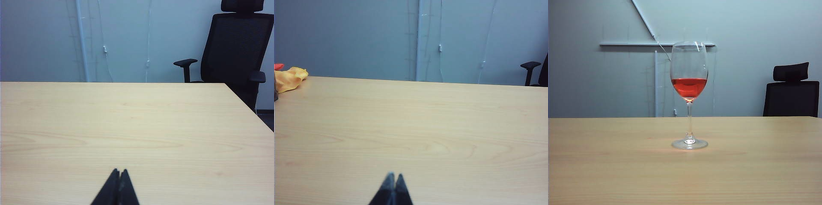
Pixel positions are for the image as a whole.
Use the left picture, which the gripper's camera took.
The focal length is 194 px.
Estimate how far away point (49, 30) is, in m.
1.895
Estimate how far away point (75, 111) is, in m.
0.540
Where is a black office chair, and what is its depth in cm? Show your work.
Pixel: (237, 47)
Edge pixels: (205, 47), (263, 56)
Span in the image = sqrt((263 - 205)**2 + (56 - 47)**2) = 59 px
True span ~ 45.4 cm
Depth = focal length * true span / span in the image = 194 * 45.4 / 59 = 149.3 cm
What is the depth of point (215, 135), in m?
0.428
